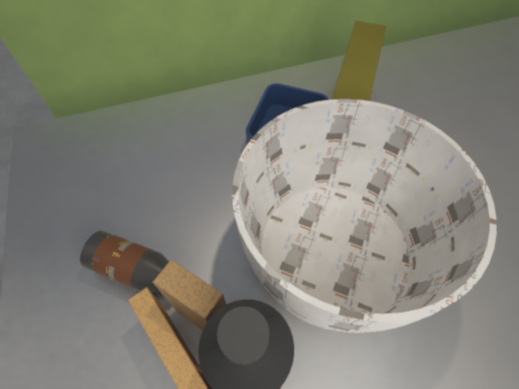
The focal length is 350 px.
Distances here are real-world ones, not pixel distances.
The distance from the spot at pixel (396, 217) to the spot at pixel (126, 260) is 31 centimeters.
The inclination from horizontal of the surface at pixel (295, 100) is 90 degrees.
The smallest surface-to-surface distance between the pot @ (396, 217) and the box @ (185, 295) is 3 centimeters.
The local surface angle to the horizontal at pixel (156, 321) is 0 degrees.
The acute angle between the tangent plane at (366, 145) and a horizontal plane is 82 degrees.
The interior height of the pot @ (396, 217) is 13 centimeters.
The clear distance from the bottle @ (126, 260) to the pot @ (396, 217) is 7 centimeters.
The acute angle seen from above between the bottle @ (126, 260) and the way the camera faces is 68 degrees.
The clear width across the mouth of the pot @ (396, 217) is 21 centimeters.
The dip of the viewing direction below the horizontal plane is 58 degrees.
